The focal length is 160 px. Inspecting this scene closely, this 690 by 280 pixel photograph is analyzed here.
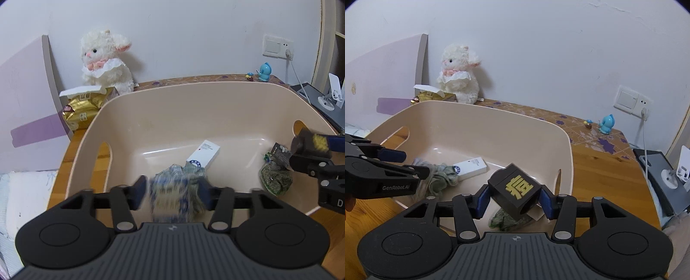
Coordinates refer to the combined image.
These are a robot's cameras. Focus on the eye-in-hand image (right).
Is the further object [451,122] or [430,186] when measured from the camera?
[451,122]

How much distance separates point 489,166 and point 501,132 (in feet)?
0.255

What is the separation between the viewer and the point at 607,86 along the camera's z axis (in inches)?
18.67

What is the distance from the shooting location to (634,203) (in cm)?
27.6

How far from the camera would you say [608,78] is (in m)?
0.458

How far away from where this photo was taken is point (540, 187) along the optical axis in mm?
124

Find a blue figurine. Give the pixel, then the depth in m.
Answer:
(607, 124), 0.483 m

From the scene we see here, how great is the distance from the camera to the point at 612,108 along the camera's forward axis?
51.7cm

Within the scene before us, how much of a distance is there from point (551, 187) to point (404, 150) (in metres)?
0.283

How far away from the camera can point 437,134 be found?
0.320 metres

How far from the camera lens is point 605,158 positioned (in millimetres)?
394

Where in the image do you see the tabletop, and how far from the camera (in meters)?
(599,172), 0.348 meters

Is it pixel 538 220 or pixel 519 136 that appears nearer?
pixel 538 220

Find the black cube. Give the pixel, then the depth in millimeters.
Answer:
(515, 192), 121 millimeters

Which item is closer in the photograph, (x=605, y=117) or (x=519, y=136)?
(x=519, y=136)

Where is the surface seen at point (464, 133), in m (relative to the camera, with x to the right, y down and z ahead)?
(-0.104, -0.035, 0.304)

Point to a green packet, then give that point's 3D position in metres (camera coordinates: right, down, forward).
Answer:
[503, 219], at (-0.019, 0.092, 0.203)

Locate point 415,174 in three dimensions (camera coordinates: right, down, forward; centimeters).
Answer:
(-11.8, 2.6, 15.8)

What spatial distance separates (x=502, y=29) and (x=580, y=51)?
275 mm

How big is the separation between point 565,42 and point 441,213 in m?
0.562

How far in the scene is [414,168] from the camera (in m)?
0.169
